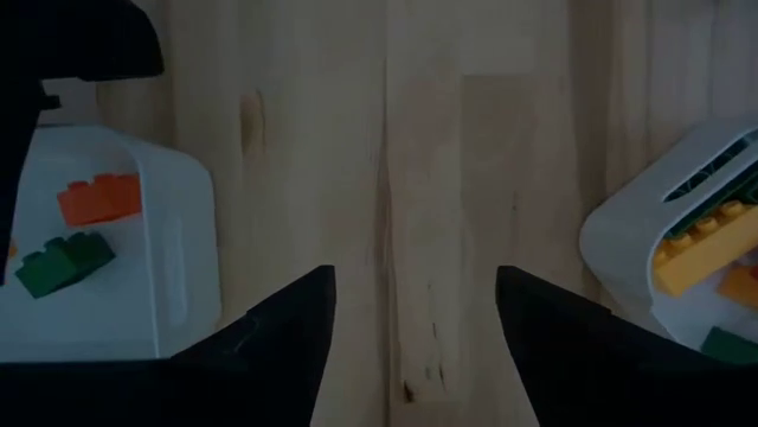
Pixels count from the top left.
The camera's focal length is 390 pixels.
### Grasp planning: width of the green brick at (x=65, y=263) in millimeters?
28 mm.

### How much is the distance from the green brick at (x=65, y=263) to the orange brick at (x=102, y=198) in millimeters?
41 mm.

